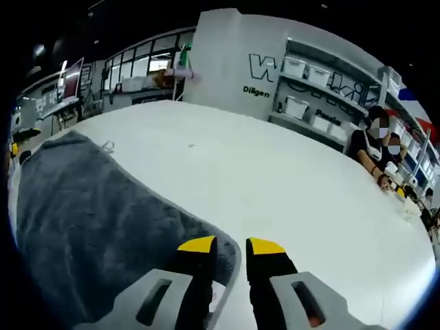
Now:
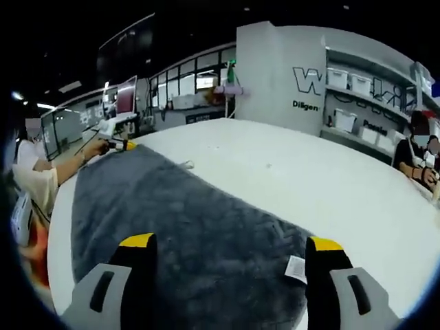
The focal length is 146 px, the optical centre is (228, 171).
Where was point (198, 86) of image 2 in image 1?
[151, 69]
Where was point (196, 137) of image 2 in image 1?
[129, 119]
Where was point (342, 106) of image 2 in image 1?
[294, 95]
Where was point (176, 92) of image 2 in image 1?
[128, 74]
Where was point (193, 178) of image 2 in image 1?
[110, 163]
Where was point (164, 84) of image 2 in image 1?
[118, 66]
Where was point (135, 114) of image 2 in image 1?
[78, 98]
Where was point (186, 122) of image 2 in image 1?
[131, 104]
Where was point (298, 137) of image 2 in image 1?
[239, 119]
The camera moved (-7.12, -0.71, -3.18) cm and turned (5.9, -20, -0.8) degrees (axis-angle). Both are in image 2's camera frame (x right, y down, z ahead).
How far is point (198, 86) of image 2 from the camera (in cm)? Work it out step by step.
Match in image 1: (151, 69)
Lens distortion: too large to triangulate
Estimated depth ≈ 398.7 cm
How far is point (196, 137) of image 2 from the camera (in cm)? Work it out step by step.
Match in image 1: (129, 119)
Lens distortion: too large to triangulate
Estimated depth ≈ 64.8 cm
